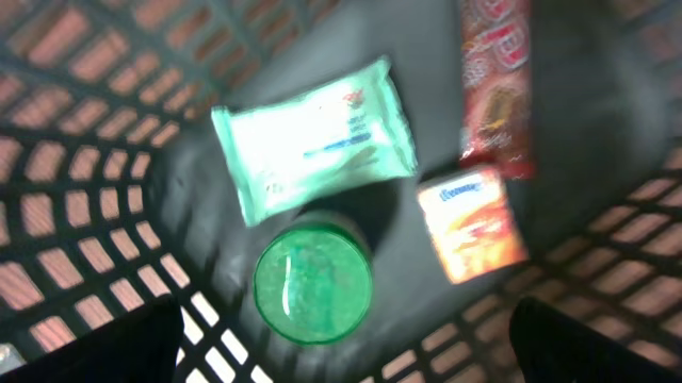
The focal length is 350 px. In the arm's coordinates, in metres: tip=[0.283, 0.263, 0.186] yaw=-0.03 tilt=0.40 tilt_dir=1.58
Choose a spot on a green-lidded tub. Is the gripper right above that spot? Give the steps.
Green-lidded tub: pixel (312, 287)
Spot straight below the gripper: (345, 248)
Error right in the picture ≈ -0.016 m
Error up in the picture ≈ -0.021 m
Picture right, in the arm's axes = (cos(yaw), sin(yaw)) = (cos(-0.03), sin(-0.03)) = (1.000, -0.030)
Picture up, in the arm's axes = (-sin(yaw), cos(yaw)) = (0.030, 1.000)
Move = error right × picture right + error up × picture up = -0.016 × (1.000, -0.030) + (-0.021) × (0.030, 1.000) = (-0.017, -0.021) m
New position = tip + move = (0.283, 0.263) + (-0.017, -0.021) = (0.266, 0.242) m
Length of the move = √((-0.017)² + (-0.021)²) = 0.027 m
Lined up (within 0.02 m)? 0.027 ≥ 0.02, so no
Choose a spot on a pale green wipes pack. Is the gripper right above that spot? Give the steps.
Pale green wipes pack: pixel (314, 138)
Spot straight below the gripper: (345, 248)
Error right in the picture ≈ -0.022 m
Error up in the picture ≈ 0.061 m
Picture right, in the arm's axes = (cos(yaw), sin(yaw)) = (cos(-0.03), sin(-0.03)) = (1.000, -0.030)
Picture up, in the arm's axes = (-sin(yaw), cos(yaw)) = (0.030, 1.000)
Move = error right × picture right + error up × picture up = -0.022 × (1.000, -0.030) + 0.061 × (0.030, 1.000) = (-0.020, 0.062) m
New position = tip + move = (0.283, 0.263) + (-0.020, 0.062) = (0.263, 0.325) m
Length of the move = √((-0.020)² + 0.062²) = 0.065 m
Lined up (within 0.02 m)? 0.065 ≥ 0.02, so no
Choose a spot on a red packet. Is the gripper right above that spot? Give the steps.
Red packet: pixel (496, 79)
Spot straight below the gripper: (345, 248)
Error right in the picture ≈ 0.104 m
Error up in the picture ≈ 0.105 m
Picture right, in the arm's axes = (cos(yaw), sin(yaw)) = (cos(-0.03), sin(-0.03)) = (1.000, -0.030)
Picture up, in the arm's axes = (-sin(yaw), cos(yaw)) = (0.030, 1.000)
Move = error right × picture right + error up × picture up = 0.104 × (1.000, -0.030) + 0.105 × (0.030, 1.000) = (0.107, 0.102) m
New position = tip + move = (0.283, 0.263) + (0.107, 0.102) = (0.390, 0.365) m
Length of the move = √(0.107² + 0.102²) = 0.148 m
Lined up (within 0.02 m)? 0.148 ≥ 0.02, so no
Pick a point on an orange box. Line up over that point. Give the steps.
Orange box: pixel (472, 226)
Spot straight below the gripper: (345, 248)
Error right in the picture ≈ 0.086 m
Error up in the picture ≈ 0.004 m
Picture right, in the arm's axes = (cos(yaw), sin(yaw)) = (cos(-0.03), sin(-0.03)) = (1.000, -0.030)
Picture up, in the arm's axes = (-sin(yaw), cos(yaw)) = (0.030, 1.000)
Move = error right × picture right + error up × picture up = 0.086 × (1.000, -0.030) + 0.004 × (0.030, 1.000) = (0.086, 0.001) m
New position = tip + move = (0.283, 0.263) + (0.086, 0.001) = (0.369, 0.264) m
Length of the move = √(0.086² + 0.001²) = 0.086 m
Lined up already (within 0.02 m)? 0.086 ≥ 0.02, so no
